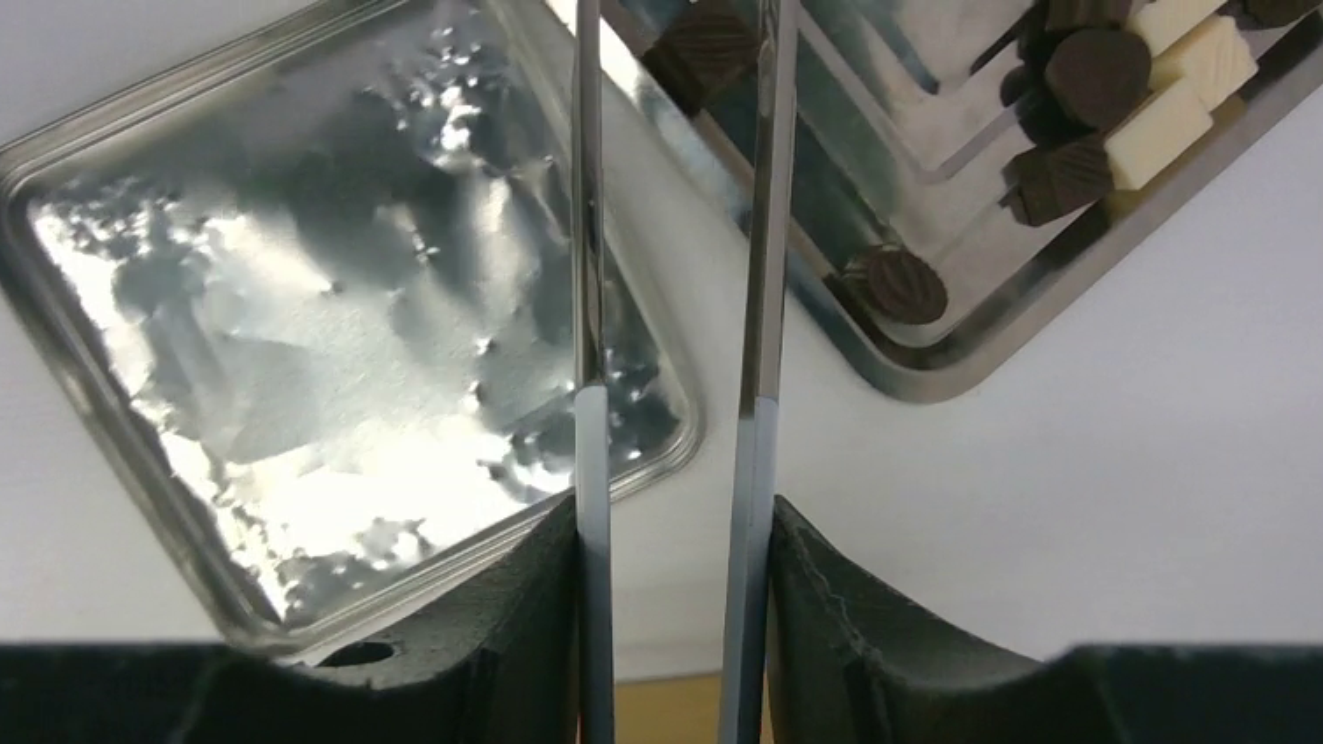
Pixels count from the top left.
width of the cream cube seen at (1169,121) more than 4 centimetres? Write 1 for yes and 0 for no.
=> 0
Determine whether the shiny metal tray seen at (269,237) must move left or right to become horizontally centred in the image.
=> right
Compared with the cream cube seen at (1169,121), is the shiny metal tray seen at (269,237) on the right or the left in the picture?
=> left
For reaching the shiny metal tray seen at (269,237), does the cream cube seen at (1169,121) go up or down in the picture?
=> down
